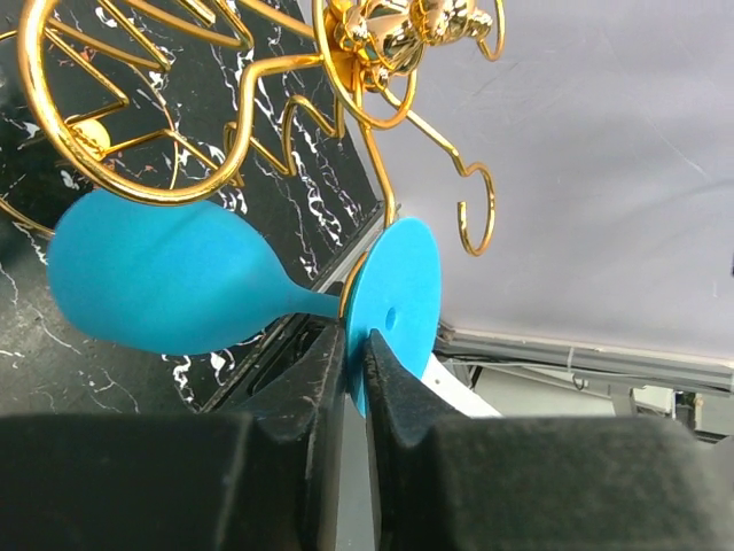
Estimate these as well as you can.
Operator: Could you estimate how far the point at (137, 367) is from the camera in inches?
Robot: About 15.8 in.
Operator: Which of the point at (344, 63) and the point at (218, 388) is at the greater distance from the camera?
Robot: It would be the point at (218, 388).
Operator: Of the point at (114, 277) and the point at (52, 412), which lies nearer to the camera?
Robot: The point at (114, 277), by the look of it.
Operator: Report the depth value at the point at (139, 261). (Unit: inches)
Robot: Roughly 7.0 in.
